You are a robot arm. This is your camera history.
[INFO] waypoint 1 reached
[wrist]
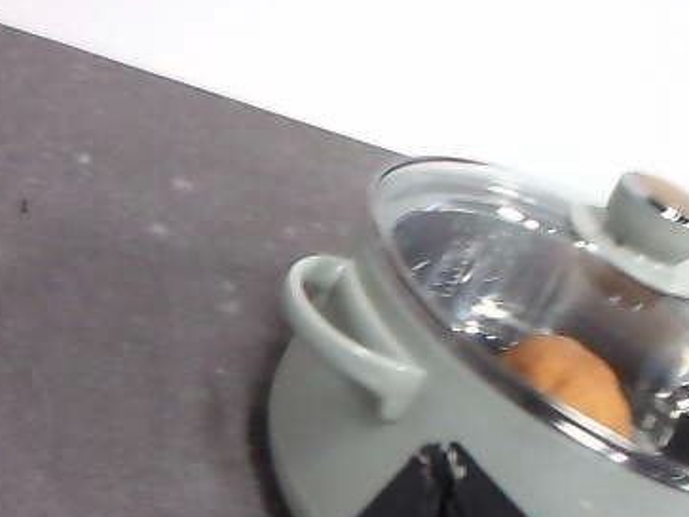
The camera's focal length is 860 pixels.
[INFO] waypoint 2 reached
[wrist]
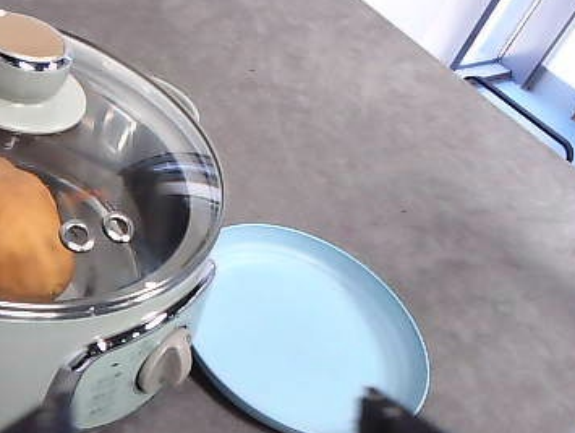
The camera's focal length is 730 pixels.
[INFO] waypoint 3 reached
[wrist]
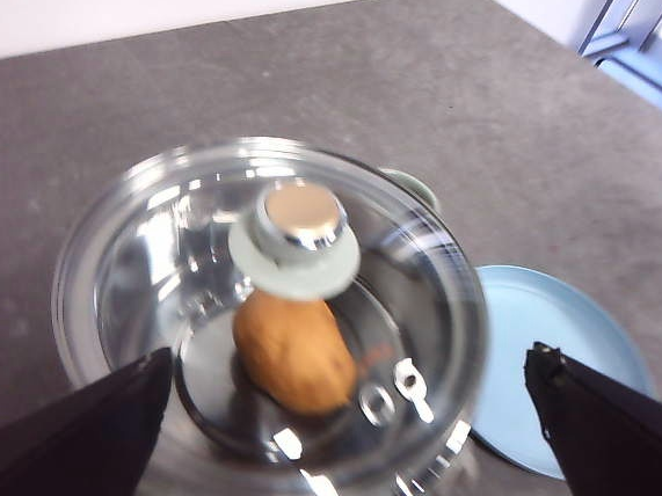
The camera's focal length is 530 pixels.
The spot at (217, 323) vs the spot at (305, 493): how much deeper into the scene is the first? 15.7 cm
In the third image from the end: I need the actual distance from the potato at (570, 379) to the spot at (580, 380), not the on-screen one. 0.4 cm
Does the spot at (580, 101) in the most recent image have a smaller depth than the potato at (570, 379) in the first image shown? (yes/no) No
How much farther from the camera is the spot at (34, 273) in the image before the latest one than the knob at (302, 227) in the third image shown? 11.0 cm
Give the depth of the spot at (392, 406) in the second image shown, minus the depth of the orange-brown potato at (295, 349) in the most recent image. -18.9 cm
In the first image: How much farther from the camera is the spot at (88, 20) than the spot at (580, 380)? 39.6 cm
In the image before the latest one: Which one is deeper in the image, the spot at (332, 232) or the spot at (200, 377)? The spot at (332, 232)
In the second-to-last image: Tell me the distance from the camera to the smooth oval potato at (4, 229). 37.0 cm
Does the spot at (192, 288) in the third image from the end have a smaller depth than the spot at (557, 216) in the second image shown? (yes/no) Yes
